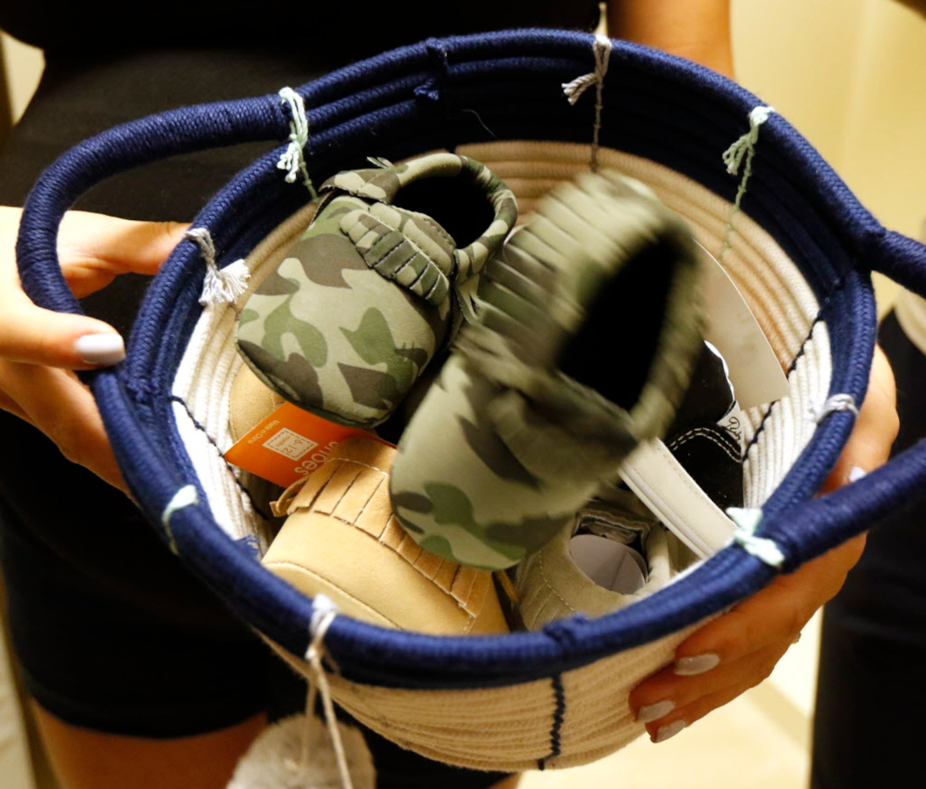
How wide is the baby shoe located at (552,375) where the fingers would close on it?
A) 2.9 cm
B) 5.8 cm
B

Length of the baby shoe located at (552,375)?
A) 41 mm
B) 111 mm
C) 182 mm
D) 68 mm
B

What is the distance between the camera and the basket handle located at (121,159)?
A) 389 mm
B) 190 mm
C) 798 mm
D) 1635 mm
A

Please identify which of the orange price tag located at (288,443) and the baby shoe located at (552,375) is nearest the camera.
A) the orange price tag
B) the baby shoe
B

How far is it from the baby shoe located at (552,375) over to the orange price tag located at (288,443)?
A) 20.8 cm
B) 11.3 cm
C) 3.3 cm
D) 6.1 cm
B

